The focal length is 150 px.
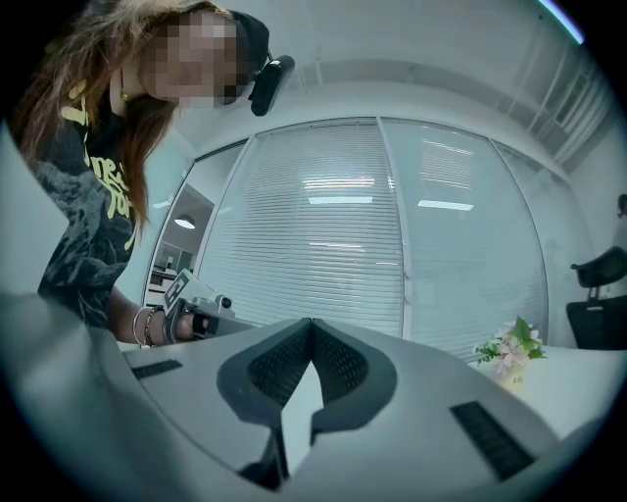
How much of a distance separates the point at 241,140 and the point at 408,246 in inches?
67.53

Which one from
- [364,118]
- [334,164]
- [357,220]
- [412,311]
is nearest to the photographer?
[412,311]

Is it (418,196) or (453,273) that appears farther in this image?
(418,196)

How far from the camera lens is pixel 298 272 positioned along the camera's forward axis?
24.86 inches

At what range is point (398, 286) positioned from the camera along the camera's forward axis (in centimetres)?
52.9

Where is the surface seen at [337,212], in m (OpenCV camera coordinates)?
(0.108, -0.176, 0.695)

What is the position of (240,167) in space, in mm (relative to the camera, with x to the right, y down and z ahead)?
(-575, -633, 993)

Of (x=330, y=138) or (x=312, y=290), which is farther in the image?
(x=330, y=138)

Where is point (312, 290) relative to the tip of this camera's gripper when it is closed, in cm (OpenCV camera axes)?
(-0.5, 11.7, 48.5)

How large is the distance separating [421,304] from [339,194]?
619mm

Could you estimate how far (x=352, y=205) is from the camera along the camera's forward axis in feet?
2.269

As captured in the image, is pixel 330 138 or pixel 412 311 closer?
pixel 412 311

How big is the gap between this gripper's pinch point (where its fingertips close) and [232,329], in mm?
89

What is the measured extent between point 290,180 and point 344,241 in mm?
504

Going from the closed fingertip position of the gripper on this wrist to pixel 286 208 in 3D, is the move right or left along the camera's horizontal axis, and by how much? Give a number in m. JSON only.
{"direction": "left", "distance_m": 0.144}

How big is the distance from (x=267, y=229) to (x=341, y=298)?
0.488m

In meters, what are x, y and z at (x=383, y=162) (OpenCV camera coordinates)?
(0.400, -0.506, 0.750)

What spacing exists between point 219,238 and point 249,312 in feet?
1.567

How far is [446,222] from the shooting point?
0.553 m

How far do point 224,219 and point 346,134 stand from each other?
3.328ft

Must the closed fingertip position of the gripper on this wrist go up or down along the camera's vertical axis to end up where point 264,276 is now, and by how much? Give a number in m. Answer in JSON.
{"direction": "down", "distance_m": 0.075}

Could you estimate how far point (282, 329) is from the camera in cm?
8.8

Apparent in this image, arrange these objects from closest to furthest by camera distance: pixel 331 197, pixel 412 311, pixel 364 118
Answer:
pixel 412 311 < pixel 331 197 < pixel 364 118

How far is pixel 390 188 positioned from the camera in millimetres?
682

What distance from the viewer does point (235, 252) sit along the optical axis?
0.737m

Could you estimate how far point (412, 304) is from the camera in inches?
19.08

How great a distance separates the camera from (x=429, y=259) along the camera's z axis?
1.717ft
